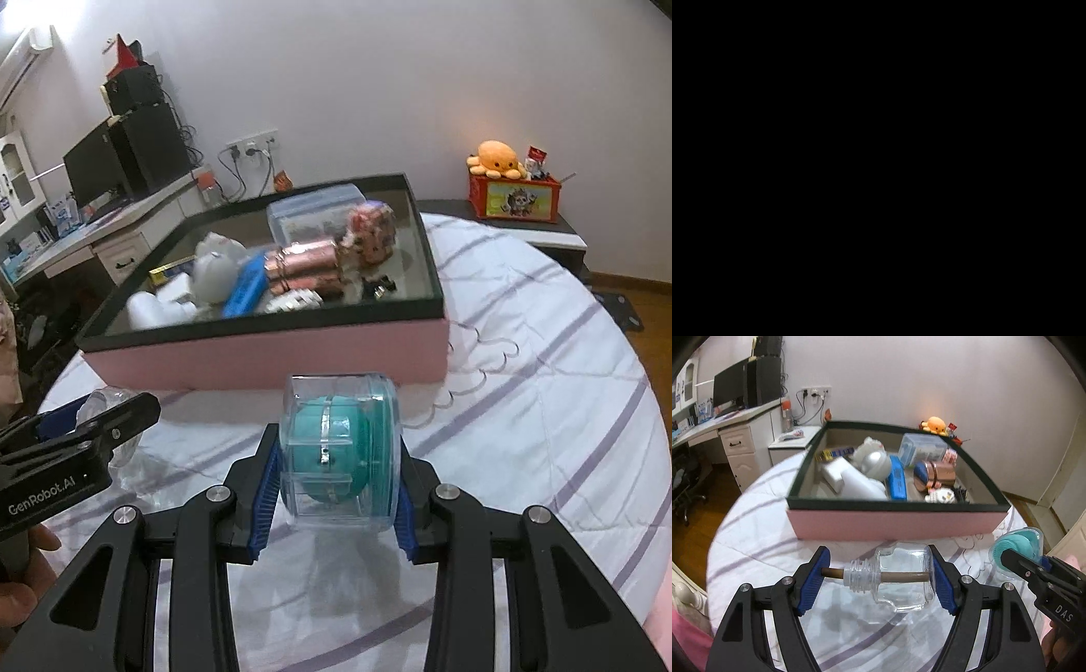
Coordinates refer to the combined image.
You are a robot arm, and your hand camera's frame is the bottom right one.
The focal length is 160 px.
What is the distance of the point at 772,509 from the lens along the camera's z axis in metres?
0.176

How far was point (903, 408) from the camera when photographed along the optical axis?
3.499ft

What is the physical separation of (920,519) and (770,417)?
1.165 meters

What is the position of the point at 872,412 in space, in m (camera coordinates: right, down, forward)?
(-0.016, -0.731, 1.093)

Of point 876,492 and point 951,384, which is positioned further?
point 951,384

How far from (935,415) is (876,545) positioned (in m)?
1.318

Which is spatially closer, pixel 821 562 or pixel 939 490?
pixel 821 562

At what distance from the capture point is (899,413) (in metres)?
1.100

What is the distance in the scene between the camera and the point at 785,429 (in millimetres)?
1005

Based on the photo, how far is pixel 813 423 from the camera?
1118mm

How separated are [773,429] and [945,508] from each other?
3.963ft

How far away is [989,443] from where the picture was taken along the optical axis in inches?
47.72

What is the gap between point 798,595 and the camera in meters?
0.062

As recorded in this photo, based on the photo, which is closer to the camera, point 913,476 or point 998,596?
point 998,596

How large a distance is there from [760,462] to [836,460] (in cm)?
92.5

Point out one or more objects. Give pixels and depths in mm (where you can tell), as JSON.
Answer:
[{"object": "desk", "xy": [737, 421]}, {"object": "pink box", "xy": [894, 521], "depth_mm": 147}, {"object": "copper tin", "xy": [933, 475], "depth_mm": 213}, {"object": "clear glass bottle", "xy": [902, 579]}, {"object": "clear tub", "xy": [923, 449]}, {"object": "white bottle", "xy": [853, 483], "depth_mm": 152}]

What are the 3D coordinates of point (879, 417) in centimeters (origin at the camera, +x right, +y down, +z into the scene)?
(3.3, -70.6, 112.2)

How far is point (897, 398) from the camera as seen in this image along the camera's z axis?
1011mm
